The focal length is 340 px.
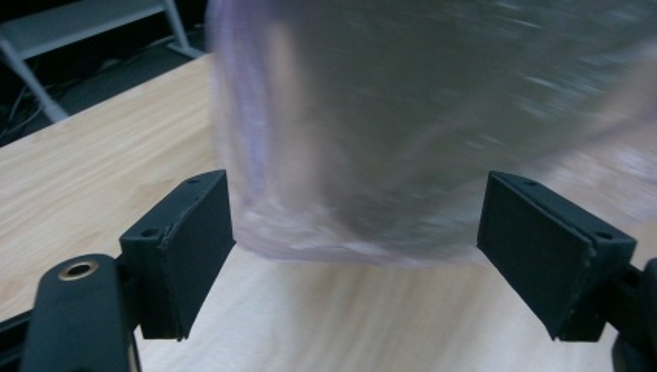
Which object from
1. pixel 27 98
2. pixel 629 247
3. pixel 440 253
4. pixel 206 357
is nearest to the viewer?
pixel 629 247

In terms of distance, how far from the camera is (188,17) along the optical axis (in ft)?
6.650

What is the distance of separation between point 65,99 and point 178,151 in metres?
1.783

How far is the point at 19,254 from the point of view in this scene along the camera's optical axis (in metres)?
0.240

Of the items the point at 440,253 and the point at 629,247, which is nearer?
the point at 629,247

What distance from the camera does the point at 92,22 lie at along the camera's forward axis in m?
1.575

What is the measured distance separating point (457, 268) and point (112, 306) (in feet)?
0.669

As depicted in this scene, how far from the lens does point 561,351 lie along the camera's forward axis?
18.0 centimetres

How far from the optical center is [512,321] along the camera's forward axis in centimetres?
19.2

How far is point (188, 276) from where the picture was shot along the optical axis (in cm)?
7.2

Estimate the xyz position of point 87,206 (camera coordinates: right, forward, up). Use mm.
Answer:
(-195, 270, -17)

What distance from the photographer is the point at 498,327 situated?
0.191 metres

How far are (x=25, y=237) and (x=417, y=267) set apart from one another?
28.8cm

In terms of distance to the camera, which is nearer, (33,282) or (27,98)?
(33,282)

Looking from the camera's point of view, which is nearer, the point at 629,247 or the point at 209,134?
the point at 629,247

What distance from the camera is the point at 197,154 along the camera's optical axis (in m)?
0.311

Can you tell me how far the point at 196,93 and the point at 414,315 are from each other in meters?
0.333

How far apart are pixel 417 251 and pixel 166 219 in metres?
0.180

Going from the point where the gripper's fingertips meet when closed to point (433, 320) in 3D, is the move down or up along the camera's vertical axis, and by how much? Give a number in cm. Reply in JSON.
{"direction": "down", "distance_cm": 7.1}

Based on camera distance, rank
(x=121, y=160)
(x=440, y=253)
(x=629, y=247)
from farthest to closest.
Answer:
(x=121, y=160) → (x=440, y=253) → (x=629, y=247)

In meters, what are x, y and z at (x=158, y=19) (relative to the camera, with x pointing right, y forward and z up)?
(-0.989, 1.943, 0.972)

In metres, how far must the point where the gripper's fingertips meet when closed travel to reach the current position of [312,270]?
0.120

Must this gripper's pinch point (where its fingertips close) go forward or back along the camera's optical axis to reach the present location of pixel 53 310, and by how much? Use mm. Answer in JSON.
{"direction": "back", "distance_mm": 60}

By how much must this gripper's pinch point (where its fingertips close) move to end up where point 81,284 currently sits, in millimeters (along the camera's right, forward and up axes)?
(-54, -54, -10)

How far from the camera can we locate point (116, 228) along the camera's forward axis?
0.830 feet

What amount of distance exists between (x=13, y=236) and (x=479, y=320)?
13.15 inches

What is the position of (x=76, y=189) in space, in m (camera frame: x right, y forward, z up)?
(-0.215, 0.284, -0.003)
